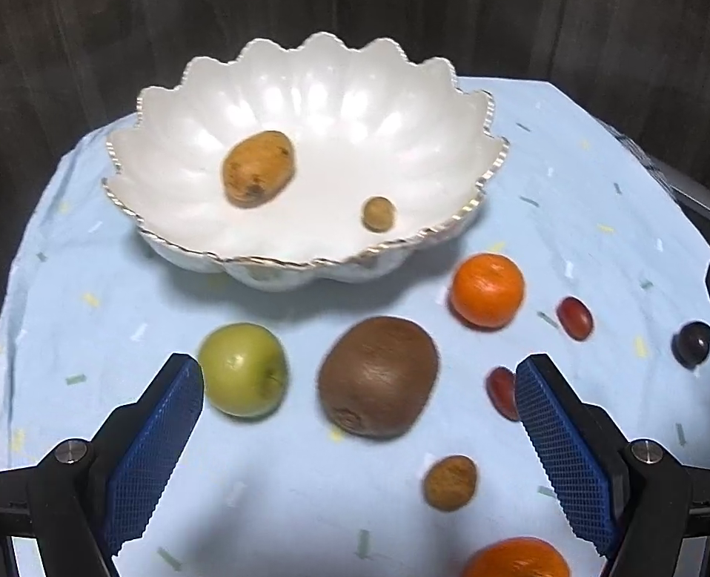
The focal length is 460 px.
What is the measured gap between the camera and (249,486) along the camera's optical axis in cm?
20.9

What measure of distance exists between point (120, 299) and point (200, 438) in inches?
4.54

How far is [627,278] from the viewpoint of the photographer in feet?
0.937

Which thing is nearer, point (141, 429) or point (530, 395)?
point (141, 429)

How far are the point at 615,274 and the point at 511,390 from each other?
134 mm

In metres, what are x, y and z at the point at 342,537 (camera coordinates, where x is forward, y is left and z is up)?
(0.194, 0.006, -0.118)

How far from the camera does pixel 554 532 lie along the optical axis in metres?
0.189

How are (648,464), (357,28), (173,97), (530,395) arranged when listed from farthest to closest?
(357,28) > (173,97) > (530,395) > (648,464)

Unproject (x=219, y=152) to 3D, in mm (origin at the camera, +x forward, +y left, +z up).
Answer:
(364, 116, 114)

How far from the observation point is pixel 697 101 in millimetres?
369

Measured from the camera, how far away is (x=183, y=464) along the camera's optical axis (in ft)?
0.701

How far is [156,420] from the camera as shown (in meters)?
0.085

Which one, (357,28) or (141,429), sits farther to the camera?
(357,28)

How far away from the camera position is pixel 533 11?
0.445 meters

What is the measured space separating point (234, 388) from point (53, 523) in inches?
6.06

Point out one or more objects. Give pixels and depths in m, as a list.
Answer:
- yellow-brown fruit (259,168): 0.304 m
- small brown fruit (450,482): 0.192 m
- kiwi (377,376): 0.202 m
- green apple (244,368): 0.210 m
- white scalloped bowl (439,119): 0.348 m
- light blue cloth (587,193): 0.342 m

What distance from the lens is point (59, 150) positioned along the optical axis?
0.459m

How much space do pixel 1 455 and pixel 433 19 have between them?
2.215 feet
